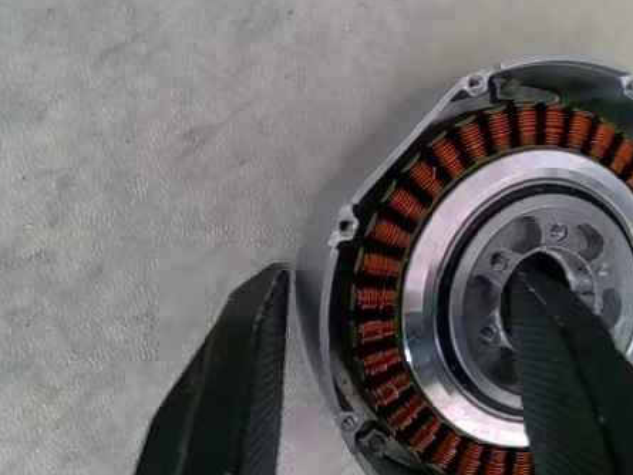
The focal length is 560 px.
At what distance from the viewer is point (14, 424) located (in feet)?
0.328

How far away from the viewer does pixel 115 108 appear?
0.102 m

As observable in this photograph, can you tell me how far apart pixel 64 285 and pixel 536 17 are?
4.45 inches

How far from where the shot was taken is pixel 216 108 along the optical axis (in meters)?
0.107

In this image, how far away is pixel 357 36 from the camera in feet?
0.369

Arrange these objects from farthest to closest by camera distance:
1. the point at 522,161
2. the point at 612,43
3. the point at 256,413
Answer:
1. the point at 612,43
2. the point at 522,161
3. the point at 256,413

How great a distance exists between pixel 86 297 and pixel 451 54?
0.088 metres

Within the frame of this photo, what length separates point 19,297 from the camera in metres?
0.100

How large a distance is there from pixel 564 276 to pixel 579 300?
0.018 metres

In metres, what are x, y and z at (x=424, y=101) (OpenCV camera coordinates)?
(0.019, -0.024, 0.098)

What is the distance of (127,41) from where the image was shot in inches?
4.00

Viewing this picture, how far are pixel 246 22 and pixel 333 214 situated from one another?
4.1cm

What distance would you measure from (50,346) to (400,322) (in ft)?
0.207

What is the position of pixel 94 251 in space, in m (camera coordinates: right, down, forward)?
(-0.040, 0.002, 0.103)

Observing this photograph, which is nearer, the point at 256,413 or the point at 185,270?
the point at 256,413

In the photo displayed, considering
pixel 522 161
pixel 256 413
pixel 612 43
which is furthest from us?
pixel 612 43

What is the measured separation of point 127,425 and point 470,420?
6.2cm

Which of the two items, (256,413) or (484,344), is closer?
(256,413)

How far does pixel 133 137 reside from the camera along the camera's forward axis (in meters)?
0.103

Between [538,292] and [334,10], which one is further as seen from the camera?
[334,10]

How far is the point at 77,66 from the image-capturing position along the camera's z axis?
3.92 inches

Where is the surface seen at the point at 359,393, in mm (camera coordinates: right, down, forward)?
(8, 27, 101)

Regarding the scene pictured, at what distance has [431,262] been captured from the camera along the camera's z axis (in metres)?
0.104
